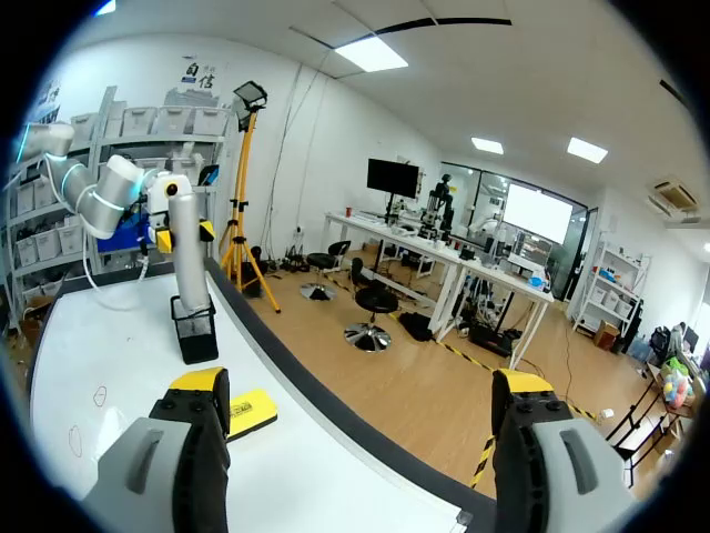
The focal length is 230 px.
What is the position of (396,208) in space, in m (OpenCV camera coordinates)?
(0.534, -0.946, 3.374)

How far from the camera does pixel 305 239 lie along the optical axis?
10.316 feet

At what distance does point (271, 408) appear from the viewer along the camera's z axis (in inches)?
10.50

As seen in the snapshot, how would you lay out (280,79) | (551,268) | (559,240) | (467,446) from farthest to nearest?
1. (551,268)
2. (280,79)
3. (559,240)
4. (467,446)

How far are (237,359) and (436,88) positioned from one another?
135.82 inches

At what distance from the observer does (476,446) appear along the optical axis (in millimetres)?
910

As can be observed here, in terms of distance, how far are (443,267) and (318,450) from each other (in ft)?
13.62

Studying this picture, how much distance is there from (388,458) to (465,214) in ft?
19.39

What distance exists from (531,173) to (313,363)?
577.5 centimetres

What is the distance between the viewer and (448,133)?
384.5cm

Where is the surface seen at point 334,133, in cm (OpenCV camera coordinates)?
(-36.4, -191.2, 283.5)

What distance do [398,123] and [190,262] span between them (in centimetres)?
451.3

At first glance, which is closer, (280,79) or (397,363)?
(397,363)

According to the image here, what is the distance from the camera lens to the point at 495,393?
81 millimetres

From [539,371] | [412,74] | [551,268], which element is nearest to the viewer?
[539,371]

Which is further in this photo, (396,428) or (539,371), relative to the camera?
(539,371)

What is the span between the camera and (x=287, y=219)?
9.255 feet

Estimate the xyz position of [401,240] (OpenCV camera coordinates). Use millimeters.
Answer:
(339, -264, 1941)

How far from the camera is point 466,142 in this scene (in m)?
3.98

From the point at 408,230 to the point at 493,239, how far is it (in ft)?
3.75

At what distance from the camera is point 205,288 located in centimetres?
32.2

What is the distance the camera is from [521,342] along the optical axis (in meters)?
1.90

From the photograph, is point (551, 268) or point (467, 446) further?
point (551, 268)
